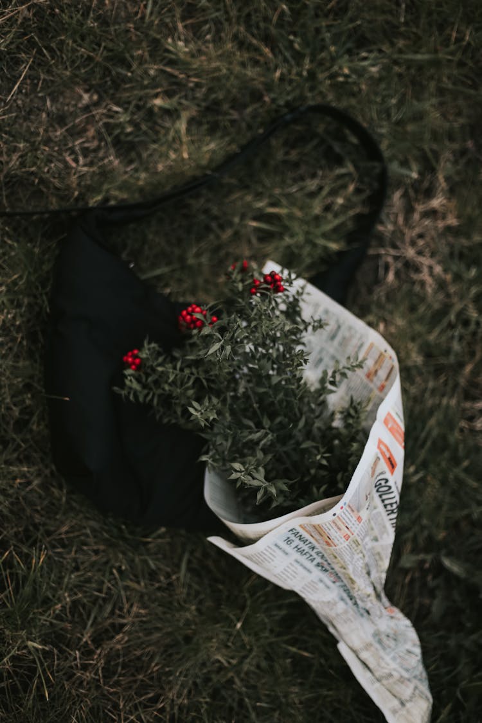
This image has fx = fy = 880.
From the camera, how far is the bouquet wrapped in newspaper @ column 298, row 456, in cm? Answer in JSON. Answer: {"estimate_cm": 84.8}
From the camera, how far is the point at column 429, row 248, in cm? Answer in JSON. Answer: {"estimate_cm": 107.5}
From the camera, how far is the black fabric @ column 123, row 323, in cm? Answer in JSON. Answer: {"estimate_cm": 91.6}
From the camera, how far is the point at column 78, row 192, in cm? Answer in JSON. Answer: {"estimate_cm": 97.5}
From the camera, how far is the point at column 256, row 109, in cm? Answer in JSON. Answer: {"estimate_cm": 102.3}
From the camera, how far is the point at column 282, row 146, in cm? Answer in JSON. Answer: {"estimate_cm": 104.2}
